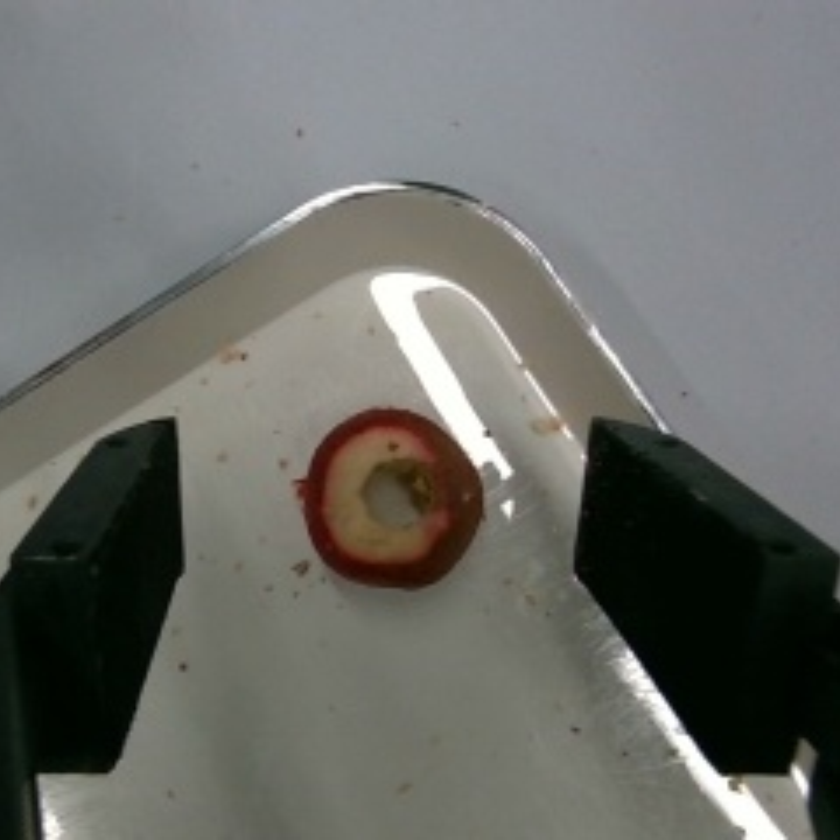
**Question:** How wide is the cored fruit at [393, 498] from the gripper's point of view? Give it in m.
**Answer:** I'd estimate 0.028 metres.

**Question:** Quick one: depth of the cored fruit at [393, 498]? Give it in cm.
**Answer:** 12.0 centimetres from the camera.

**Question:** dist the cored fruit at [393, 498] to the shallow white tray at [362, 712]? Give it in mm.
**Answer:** approx 39 millimetres

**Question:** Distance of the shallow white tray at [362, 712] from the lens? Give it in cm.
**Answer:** Somewhere near 13.0 centimetres.

